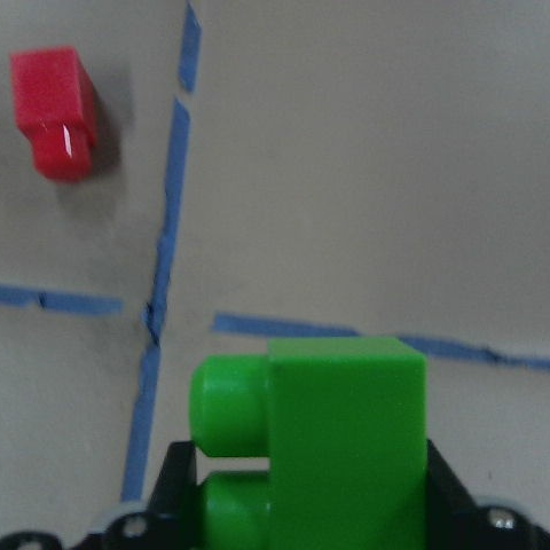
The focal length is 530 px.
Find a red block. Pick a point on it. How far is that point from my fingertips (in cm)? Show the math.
Where the fingertips would meet: pixel (299, 466), depth ≈ 16.0 cm
Red block: pixel (49, 80), depth ≈ 24.9 cm
Forward = object depth − fingertip depth = 24.9 − 16.0 = 8.9 cm
Right of the fingertips ≈ -11.0 cm
Down from the fingertips ≈ -14.9 cm
Distance = √(forward² + right² + down²) = √(8.9² + (-11.0)² + (-14.9)²) = 20.5 cm
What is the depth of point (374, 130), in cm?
29.1
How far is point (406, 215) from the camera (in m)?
0.284
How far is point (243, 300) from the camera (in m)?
0.272
